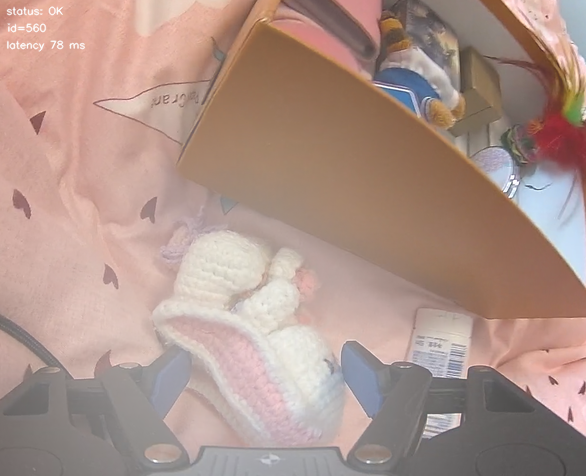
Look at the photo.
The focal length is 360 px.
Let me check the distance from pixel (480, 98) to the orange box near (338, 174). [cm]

approximately 19.9cm

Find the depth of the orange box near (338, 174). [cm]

approximately 14.0cm

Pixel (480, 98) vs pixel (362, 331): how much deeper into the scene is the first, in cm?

approximately 3.3cm

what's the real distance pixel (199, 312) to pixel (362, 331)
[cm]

approximately 12.6cm

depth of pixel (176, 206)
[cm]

approximately 18.3cm

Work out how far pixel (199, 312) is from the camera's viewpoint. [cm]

approximately 12.4cm

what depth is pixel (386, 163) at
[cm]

approximately 12.4cm

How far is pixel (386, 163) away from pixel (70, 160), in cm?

approximately 14.5cm

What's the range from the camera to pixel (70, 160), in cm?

approximately 14.9cm

